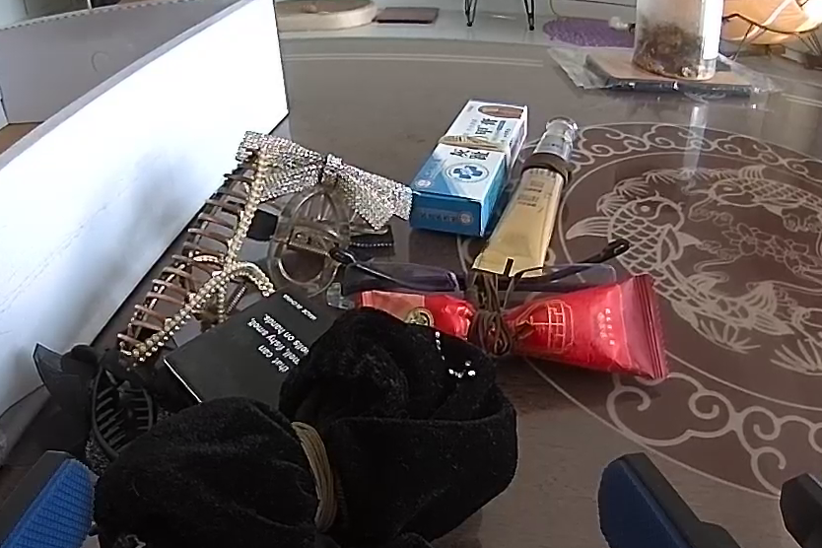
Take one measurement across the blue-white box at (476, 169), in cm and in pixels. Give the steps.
Physical span ≈ 4.6 cm
Edges: (431, 152), (507, 182)
Span in pixels = √((507 - 431)² + (182 - 152)²) = 82 px
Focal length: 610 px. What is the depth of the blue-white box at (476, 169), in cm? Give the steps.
Depth = focal length · physical span / span in pixels = 610 · 4.6 / 82 = 34.2 cm
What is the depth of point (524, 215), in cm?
30.2
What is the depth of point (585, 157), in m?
0.373
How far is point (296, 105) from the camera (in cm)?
47.7
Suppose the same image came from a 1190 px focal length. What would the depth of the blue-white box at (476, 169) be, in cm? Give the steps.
Depth = focal length · physical span / span in pixels = 1190 · 4.6 / 82 = 66.8 cm
